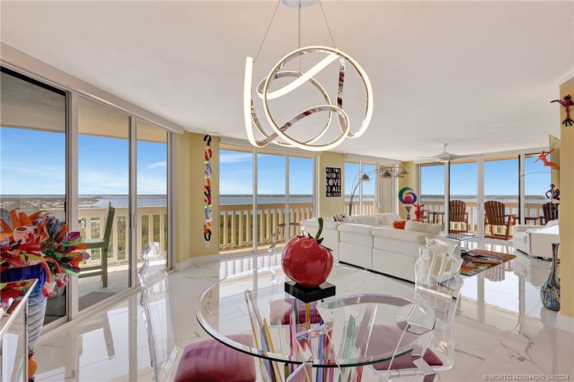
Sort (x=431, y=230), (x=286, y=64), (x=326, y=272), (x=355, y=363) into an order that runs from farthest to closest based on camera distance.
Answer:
1. (x=431, y=230)
2. (x=286, y=64)
3. (x=326, y=272)
4. (x=355, y=363)

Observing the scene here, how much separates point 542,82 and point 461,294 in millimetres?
2465

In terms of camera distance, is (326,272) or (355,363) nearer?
(355,363)

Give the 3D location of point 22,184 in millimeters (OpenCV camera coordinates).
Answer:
(-2185, -56, 2281)

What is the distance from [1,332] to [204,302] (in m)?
1.10

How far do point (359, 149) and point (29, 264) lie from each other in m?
6.37

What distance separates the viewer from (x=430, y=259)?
81.0 inches

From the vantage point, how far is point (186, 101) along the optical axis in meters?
3.16

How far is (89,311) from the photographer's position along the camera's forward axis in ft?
9.35

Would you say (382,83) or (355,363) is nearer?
(355,363)

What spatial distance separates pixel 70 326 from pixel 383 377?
9.30 ft

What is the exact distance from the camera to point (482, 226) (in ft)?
23.6

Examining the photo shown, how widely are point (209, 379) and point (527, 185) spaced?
817 centimetres

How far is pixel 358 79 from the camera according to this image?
2506 mm

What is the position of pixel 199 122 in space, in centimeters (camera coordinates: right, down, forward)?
(-130, -102, 411)

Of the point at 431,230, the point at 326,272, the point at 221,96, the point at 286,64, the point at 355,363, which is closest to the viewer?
the point at 355,363

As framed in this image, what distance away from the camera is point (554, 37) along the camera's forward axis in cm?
178

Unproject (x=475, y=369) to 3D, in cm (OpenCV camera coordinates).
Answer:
(135, 128, 198)

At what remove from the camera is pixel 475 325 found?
265 centimetres

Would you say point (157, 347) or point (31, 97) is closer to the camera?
point (157, 347)

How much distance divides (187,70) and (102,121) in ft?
4.83

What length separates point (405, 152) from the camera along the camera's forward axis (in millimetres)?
7207

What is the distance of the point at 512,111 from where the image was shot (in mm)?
3480
